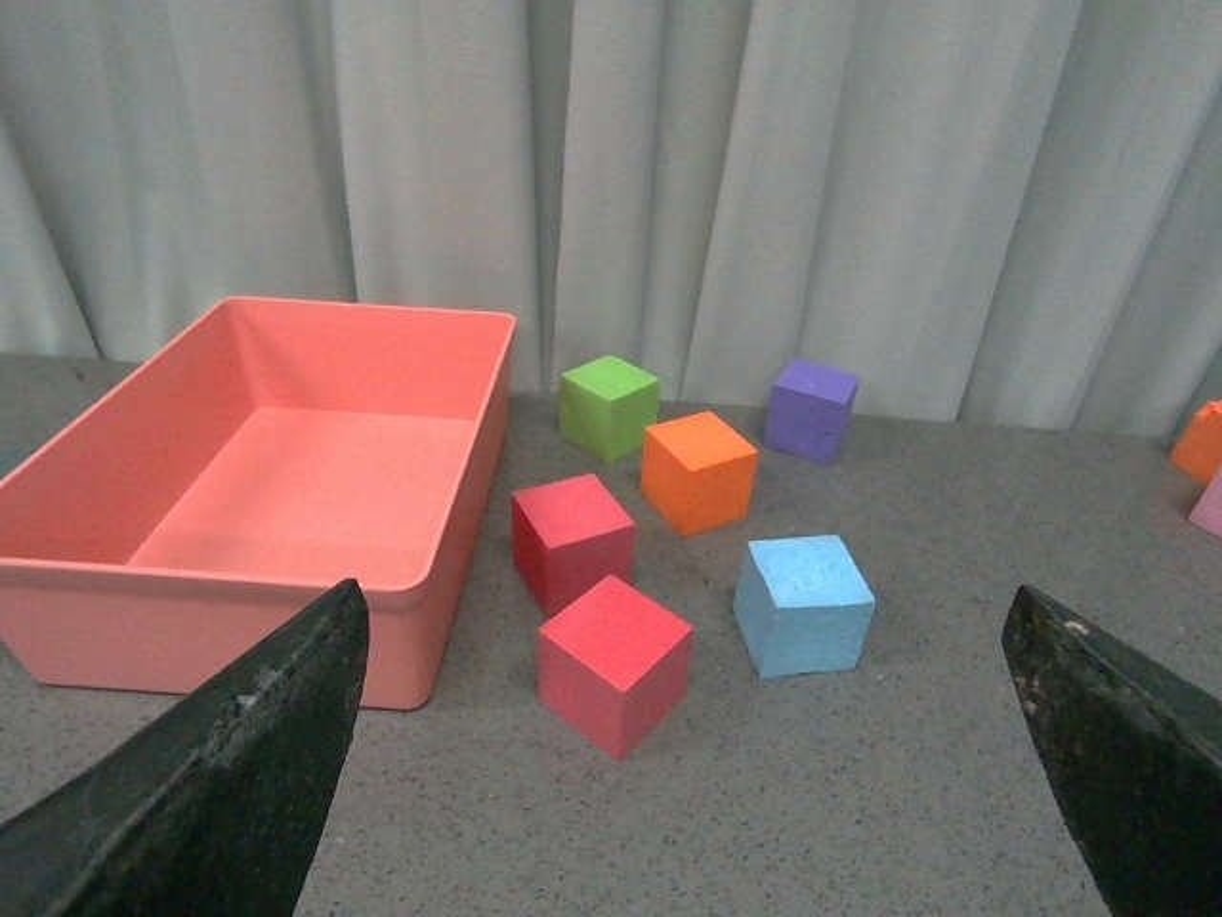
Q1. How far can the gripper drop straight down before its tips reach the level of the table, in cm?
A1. 27.8 cm.

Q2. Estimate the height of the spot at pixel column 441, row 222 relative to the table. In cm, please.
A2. 15.7 cm.

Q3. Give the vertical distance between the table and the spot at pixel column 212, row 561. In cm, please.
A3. 0.0 cm.

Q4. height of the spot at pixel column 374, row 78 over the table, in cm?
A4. 26.5 cm.

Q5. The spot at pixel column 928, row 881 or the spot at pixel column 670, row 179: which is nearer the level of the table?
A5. The spot at pixel column 928, row 881.

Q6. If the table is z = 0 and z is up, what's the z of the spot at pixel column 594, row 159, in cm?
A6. 22.0 cm.

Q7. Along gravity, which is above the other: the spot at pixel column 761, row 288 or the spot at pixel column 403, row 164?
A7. The spot at pixel column 403, row 164.

